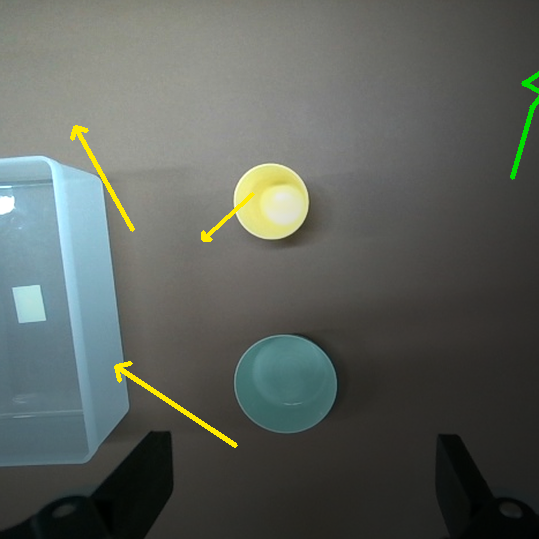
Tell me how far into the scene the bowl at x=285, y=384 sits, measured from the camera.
568mm
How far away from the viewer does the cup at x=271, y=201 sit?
527mm
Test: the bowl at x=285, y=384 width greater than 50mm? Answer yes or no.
yes
